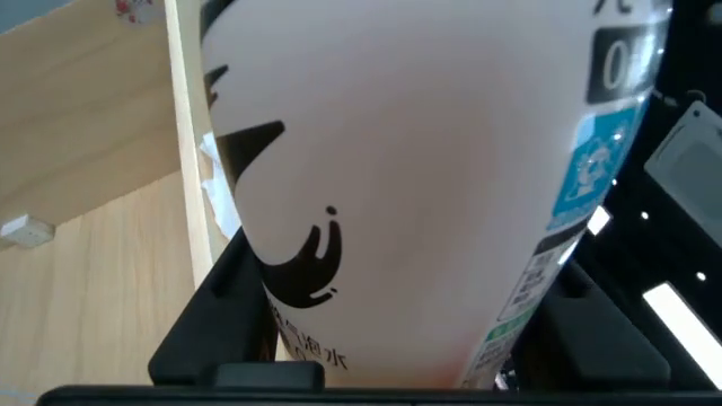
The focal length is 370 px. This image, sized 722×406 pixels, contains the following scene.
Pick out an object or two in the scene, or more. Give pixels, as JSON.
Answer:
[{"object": "white drink bottle", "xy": [429, 192]}]

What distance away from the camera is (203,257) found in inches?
11.93
